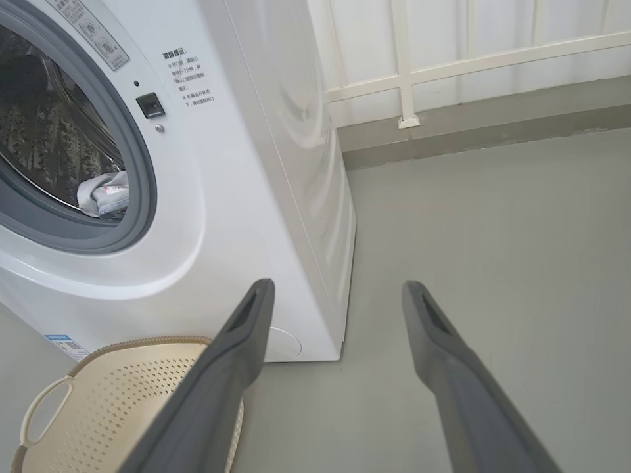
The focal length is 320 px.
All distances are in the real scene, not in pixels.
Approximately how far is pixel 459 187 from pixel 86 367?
86.0cm

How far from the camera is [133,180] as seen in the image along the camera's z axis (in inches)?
14.45

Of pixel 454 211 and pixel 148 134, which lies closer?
pixel 148 134

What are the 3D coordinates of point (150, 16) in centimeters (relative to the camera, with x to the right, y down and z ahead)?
(-12.8, -17.1, 24.7)

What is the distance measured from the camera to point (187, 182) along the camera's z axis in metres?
0.355

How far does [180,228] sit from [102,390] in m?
0.351

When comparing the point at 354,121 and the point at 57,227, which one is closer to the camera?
the point at 57,227

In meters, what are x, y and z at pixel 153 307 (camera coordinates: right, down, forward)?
(-0.243, 0.106, 0.488)

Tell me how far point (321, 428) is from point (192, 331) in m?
0.244

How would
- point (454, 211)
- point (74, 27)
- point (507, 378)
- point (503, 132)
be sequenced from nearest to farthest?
1. point (74, 27)
2. point (507, 378)
3. point (454, 211)
4. point (503, 132)

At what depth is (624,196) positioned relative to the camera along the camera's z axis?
626 mm

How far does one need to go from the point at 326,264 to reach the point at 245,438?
28.1cm

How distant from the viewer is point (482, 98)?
1002 mm

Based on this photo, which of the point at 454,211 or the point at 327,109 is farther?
the point at 454,211

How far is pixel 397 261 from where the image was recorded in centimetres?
66.7

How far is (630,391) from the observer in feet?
1.206

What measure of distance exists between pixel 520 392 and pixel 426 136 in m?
0.718

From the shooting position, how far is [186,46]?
25.7 centimetres

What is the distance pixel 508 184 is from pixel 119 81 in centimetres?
80.6

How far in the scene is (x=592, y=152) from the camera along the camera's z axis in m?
0.771

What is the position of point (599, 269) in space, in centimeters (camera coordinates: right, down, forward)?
(48.0, 5.5, 51.4)

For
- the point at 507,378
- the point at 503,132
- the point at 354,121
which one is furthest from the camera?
the point at 354,121

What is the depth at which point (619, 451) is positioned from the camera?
328mm
